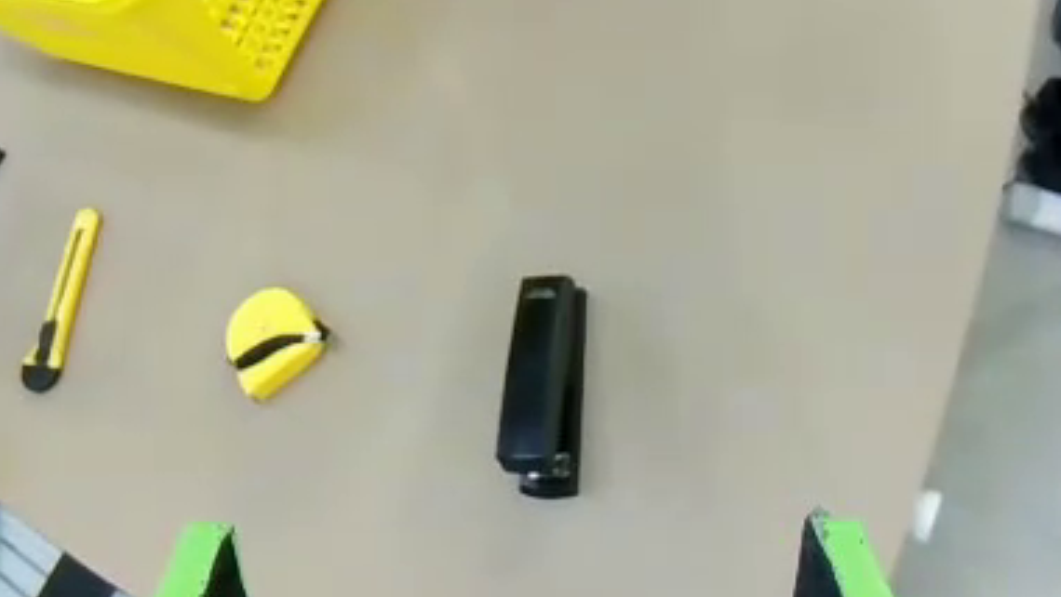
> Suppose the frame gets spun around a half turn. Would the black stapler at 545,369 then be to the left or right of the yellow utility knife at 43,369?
left
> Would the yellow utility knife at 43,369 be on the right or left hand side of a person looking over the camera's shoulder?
left
